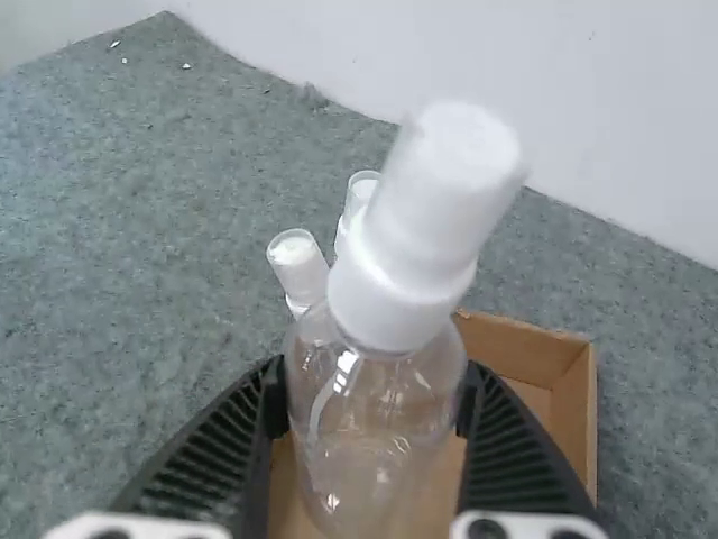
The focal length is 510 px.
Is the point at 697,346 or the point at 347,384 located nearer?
the point at 347,384

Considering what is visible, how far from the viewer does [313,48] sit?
1.677 ft

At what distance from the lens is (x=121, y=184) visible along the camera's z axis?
1.397 feet

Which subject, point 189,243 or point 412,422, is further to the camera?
point 189,243

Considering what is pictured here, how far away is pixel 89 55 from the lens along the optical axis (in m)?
0.544

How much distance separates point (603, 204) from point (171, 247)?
1.156 feet

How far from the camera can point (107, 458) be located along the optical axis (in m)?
0.288

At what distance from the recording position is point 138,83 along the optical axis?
1.677 feet

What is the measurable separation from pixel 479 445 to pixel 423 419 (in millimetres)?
16

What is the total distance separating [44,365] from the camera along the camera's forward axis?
0.326m

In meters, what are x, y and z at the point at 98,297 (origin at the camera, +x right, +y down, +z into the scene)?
(-0.180, 0.021, 0.358)

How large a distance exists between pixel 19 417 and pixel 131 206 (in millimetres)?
176

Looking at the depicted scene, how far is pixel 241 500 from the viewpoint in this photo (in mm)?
85

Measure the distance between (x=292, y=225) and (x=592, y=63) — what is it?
25.0 centimetres

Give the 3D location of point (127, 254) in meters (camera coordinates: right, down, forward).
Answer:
(-0.170, -0.010, 0.380)

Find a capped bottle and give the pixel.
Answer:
(381, 337)

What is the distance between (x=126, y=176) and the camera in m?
0.431
